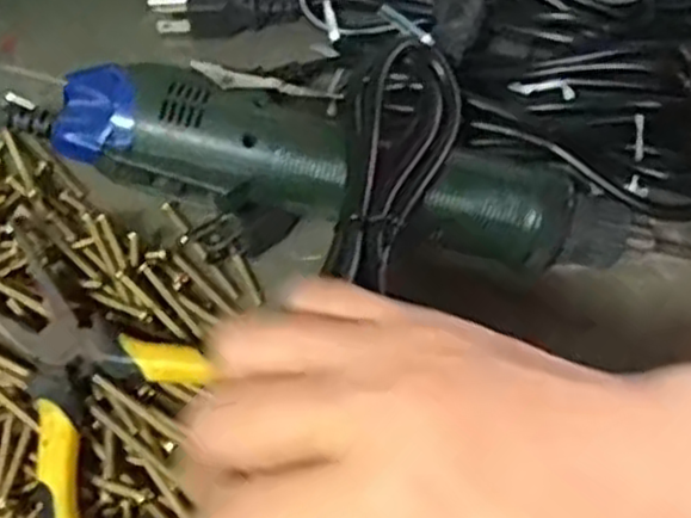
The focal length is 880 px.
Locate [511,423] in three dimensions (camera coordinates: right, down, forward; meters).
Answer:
(0.037, 0.037, 0.194)

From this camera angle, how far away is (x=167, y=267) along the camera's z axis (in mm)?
357

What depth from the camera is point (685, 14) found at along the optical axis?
42.8 centimetres

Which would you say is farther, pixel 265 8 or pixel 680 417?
pixel 265 8

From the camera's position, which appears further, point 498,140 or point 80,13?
point 80,13

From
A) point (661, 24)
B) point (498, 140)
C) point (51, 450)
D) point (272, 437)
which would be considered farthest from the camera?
point (661, 24)

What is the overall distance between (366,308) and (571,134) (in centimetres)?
18.6

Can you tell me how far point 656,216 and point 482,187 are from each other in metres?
0.088

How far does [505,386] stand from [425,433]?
27 mm

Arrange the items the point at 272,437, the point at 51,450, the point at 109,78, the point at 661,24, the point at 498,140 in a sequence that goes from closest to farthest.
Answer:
the point at 272,437 < the point at 51,450 < the point at 109,78 < the point at 498,140 < the point at 661,24

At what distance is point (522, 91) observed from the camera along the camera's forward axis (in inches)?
15.70

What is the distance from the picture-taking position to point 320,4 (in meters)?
0.426

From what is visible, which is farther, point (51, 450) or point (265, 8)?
point (265, 8)

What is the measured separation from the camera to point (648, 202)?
37.2cm

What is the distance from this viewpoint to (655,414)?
0.684 feet

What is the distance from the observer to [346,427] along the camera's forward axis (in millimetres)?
189

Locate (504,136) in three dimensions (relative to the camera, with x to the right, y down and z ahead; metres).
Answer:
(0.068, -0.052, 0.371)

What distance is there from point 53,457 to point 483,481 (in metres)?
0.165

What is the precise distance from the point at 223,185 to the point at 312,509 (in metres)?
0.163

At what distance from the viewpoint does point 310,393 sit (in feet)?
0.642

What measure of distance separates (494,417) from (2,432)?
196mm

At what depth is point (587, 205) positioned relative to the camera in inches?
13.37

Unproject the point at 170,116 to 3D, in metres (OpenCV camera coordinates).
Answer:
(-0.064, -0.052, 0.324)
